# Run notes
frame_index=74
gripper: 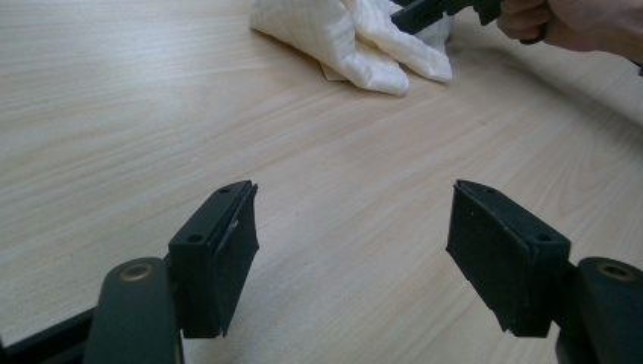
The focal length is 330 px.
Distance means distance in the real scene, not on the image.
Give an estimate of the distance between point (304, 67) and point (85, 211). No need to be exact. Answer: 156 mm
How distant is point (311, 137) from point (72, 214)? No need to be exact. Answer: 119 mm
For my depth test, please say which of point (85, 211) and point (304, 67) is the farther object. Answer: point (304, 67)
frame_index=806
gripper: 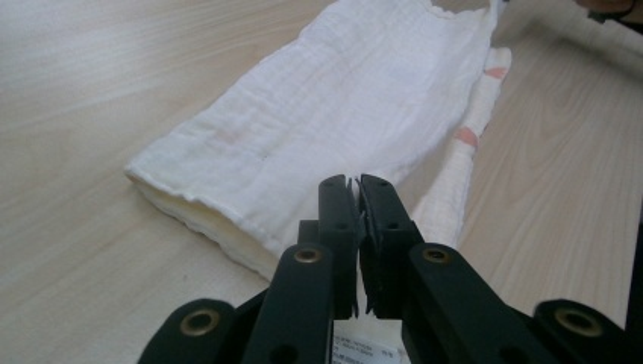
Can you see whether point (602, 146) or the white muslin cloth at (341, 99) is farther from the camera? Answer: point (602, 146)
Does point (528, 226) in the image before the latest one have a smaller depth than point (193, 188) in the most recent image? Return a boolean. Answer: true
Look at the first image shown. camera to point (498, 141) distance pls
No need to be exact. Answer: 241 mm
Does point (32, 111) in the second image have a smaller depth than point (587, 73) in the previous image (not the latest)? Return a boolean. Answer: true
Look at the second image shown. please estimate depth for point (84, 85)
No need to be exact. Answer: 172 mm
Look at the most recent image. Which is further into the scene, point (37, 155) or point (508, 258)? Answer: point (508, 258)
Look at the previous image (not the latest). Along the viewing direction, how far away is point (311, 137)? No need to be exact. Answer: 192 mm
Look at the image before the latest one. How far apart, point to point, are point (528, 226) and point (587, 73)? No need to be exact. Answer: 432 mm
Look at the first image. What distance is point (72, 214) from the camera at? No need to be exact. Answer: 131 mm
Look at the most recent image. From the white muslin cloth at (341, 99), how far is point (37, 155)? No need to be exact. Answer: 154 mm
